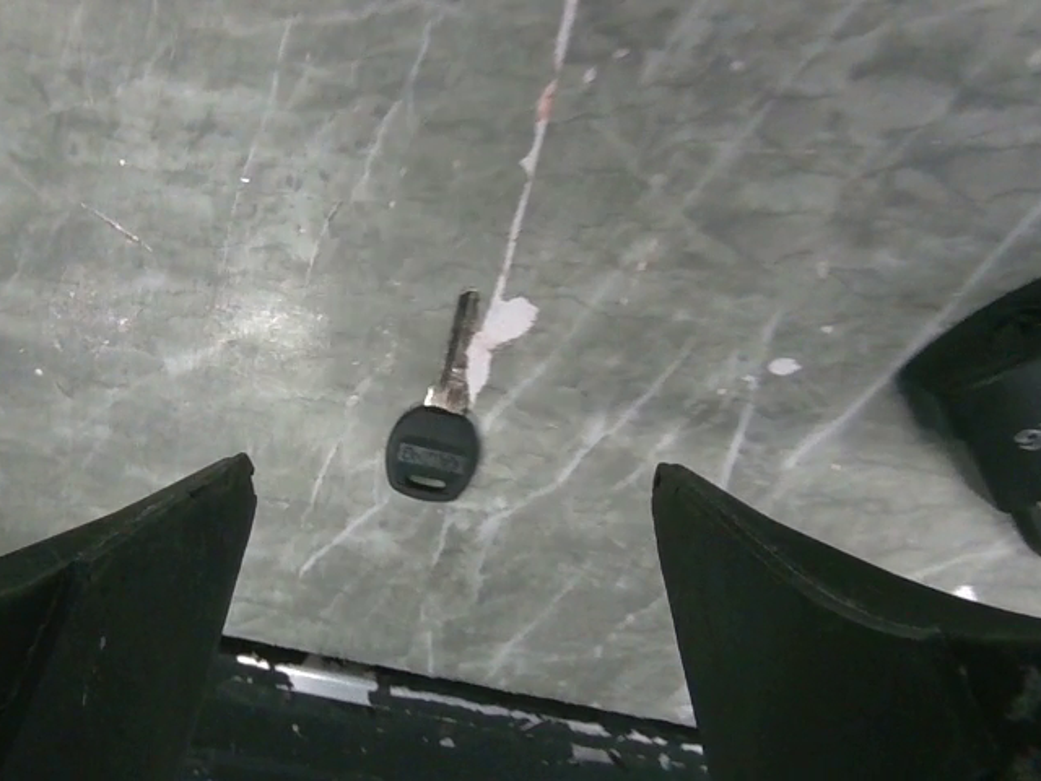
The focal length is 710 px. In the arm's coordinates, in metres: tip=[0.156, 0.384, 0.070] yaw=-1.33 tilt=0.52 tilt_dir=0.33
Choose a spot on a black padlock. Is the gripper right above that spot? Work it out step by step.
Black padlock: at (1030, 383)
Where the gripper would land: (468, 383)
Gap right in the image: about 0.140 m
Gap up in the image: about 0.010 m
Image right, in the arm's axes = (cos(yaw), sin(yaw)) = (cos(-1.33), sin(-1.33)) = (0.238, -0.971)
Image up, in the arm's axes = (-sin(yaw), cos(yaw)) = (0.971, 0.238)
Move = gap right * image right + gap up * image up = 0.140 * (0.238, -0.971) + 0.010 * (0.971, 0.238) = (0.043, -0.134) m
New position = tip + move = (0.156, 0.384) + (0.043, -0.134) = (0.199, 0.250) m
Distance to move = sqrt(0.043^2 + (-0.134)^2) = 0.141 m
Lined up (within 0.02 m)? 0.141 >= 0.02, so no
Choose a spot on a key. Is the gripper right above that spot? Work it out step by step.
Key: at (431, 440)
Where the gripper would land: (468, 383)
Gap right in the image: about -0.010 m
Gap up in the image: about -0.017 m
Image right, in the arm's axes = (cos(yaw), sin(yaw)) = (cos(-1.33), sin(-1.33)) = (0.238, -0.971)
Image up, in the arm's axes = (-sin(yaw), cos(yaw)) = (0.971, 0.238)
Move = gap right * image right + gap up * image up = -0.010 * (0.238, -0.971) + (-0.017) * (0.971, 0.238) = (-0.019, 0.006) m
New position = tip + move = (0.156, 0.384) + (-0.019, 0.006) = (0.137, 0.390) m
Distance to move = sqrt((-0.019)^2 + 0.006^2) = 0.01992 m
Lined up (within 0.02 m)? 0.01992 < 0.02, so yes
